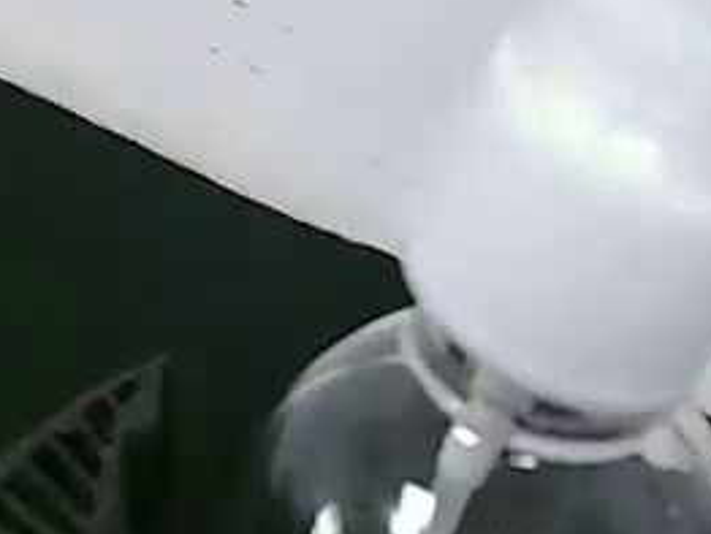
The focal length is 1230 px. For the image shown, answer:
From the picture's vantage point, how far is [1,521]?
4.02 inches

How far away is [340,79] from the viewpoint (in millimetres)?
286

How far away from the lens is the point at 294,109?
295mm

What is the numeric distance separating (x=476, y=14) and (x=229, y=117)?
7.2 cm

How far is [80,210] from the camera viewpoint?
0.267 meters

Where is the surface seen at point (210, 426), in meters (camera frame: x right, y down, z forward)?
(-0.026, 0.028, 0.219)

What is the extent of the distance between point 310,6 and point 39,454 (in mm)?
190

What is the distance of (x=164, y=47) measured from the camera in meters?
0.306

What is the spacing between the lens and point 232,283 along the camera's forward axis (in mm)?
254

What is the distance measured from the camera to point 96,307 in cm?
24.2

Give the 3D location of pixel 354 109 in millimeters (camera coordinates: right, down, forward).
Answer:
(0, -37, 287)

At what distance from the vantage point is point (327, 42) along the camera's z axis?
284 mm

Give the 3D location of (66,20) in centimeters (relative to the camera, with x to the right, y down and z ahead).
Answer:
(-7.6, -6.5, 31.8)

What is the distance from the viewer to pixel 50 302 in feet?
0.793
